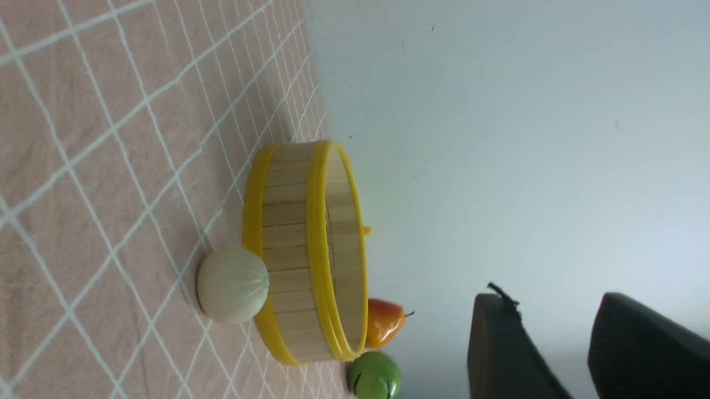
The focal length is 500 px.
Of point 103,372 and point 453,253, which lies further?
point 453,253

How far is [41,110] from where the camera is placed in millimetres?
209

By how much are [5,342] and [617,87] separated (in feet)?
2.65

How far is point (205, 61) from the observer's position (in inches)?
14.64

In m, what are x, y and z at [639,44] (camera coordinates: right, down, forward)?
(0.406, -0.234, 0.728)

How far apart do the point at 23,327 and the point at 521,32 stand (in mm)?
709

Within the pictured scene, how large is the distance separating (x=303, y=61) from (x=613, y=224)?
0.60 m

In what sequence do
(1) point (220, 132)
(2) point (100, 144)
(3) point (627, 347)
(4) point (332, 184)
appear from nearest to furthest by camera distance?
(3) point (627, 347) < (2) point (100, 144) < (1) point (220, 132) < (4) point (332, 184)

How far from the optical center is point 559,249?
2.968ft

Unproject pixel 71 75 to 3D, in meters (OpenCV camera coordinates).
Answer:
(-0.130, -0.059, 0.228)

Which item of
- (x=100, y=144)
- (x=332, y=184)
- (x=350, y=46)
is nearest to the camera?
(x=100, y=144)

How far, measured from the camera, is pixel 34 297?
0.20 m

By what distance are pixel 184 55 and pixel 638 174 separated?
2.487 feet

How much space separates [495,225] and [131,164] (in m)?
0.72

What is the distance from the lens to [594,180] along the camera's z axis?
838 mm

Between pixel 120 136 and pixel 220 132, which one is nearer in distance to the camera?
pixel 120 136

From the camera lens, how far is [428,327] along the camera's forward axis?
1009 mm

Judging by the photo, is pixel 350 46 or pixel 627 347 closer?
pixel 627 347

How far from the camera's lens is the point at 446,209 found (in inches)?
34.27

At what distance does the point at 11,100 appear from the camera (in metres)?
0.19

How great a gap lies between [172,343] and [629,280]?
885mm

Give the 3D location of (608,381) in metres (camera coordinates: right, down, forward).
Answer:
(0.053, 0.038, 0.107)

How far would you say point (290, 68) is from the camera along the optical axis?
61.5cm
